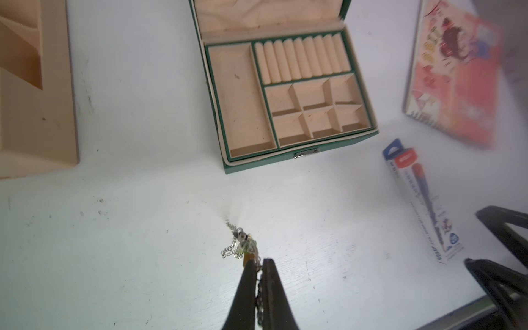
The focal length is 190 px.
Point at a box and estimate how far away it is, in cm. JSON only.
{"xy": [290, 102], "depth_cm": 27.1}
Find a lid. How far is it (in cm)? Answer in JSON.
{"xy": [222, 15], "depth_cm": 24.4}
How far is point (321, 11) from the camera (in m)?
0.275
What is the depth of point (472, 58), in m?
0.392
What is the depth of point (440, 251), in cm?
31.0
